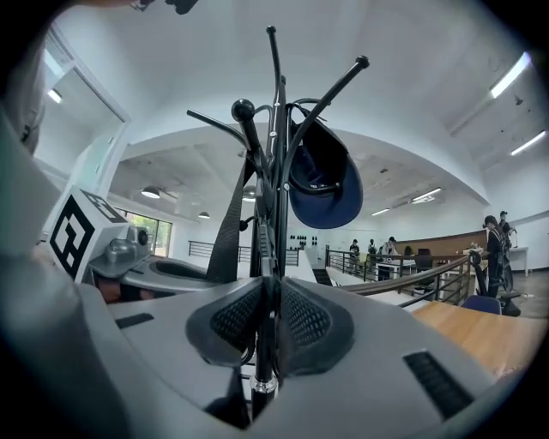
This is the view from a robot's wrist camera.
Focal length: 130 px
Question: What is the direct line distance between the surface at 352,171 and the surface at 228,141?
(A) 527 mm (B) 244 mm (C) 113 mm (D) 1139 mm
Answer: (D) 1139 mm

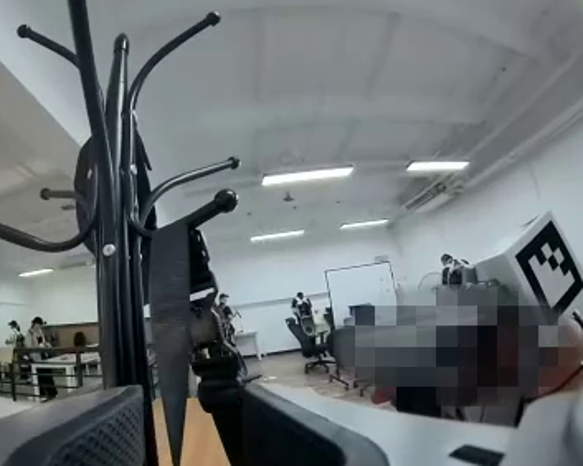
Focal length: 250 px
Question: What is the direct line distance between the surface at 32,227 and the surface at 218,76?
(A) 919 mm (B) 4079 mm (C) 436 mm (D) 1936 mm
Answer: (B) 4079 mm

